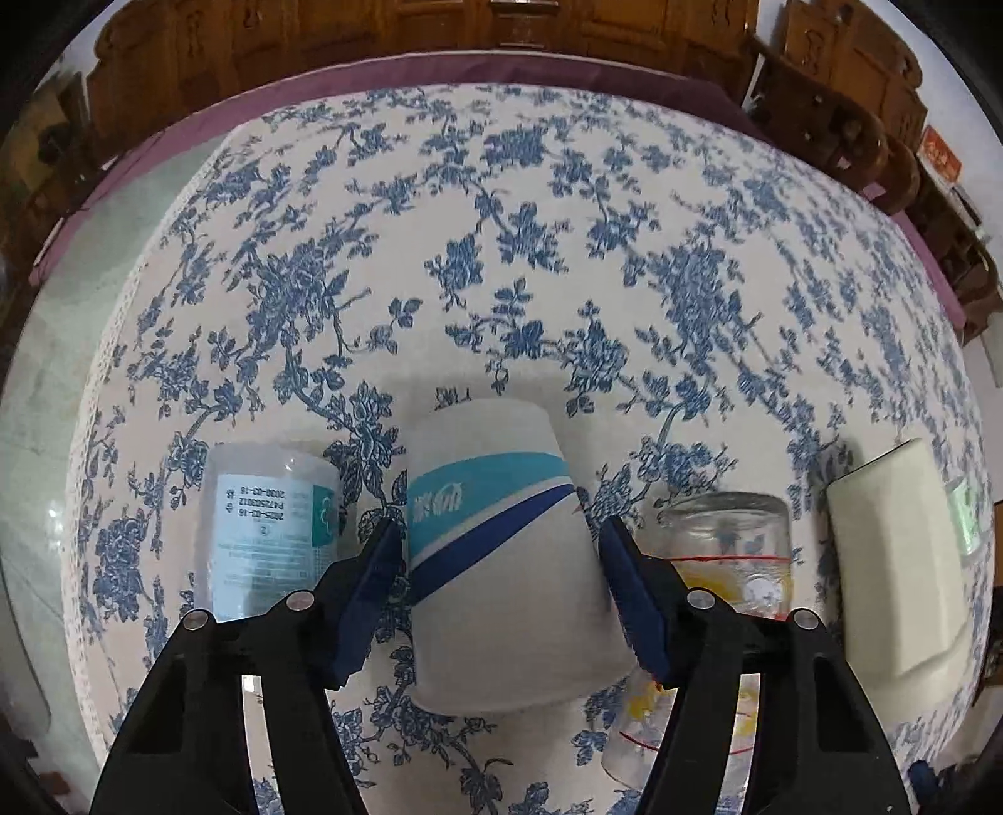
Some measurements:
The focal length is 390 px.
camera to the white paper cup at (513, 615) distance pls 3.3 in.
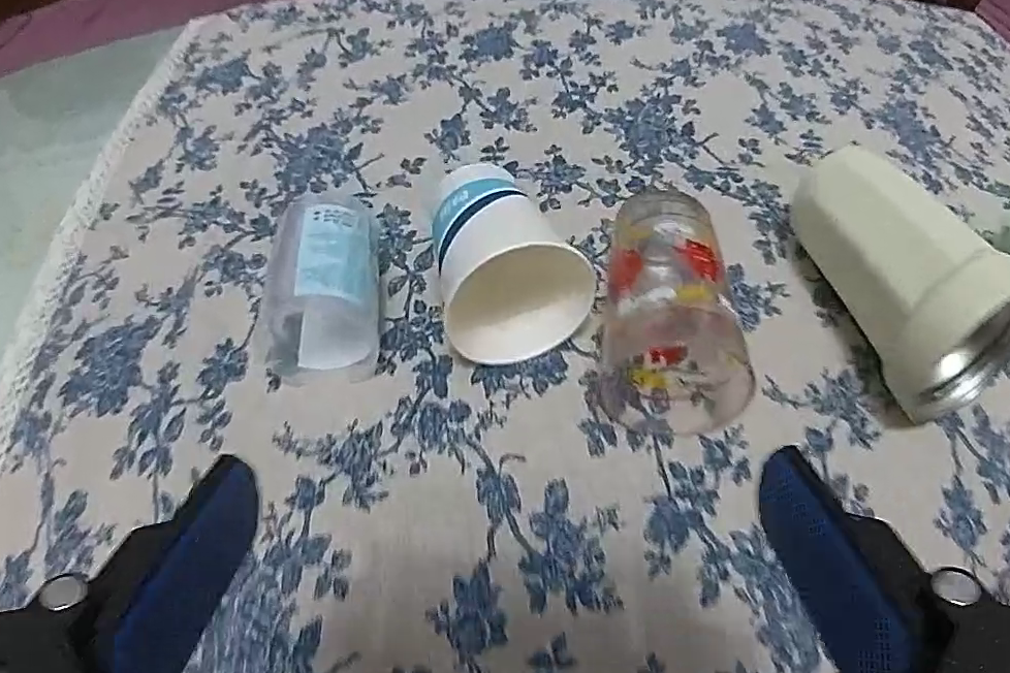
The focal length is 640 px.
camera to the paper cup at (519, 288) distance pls 11.1 in.
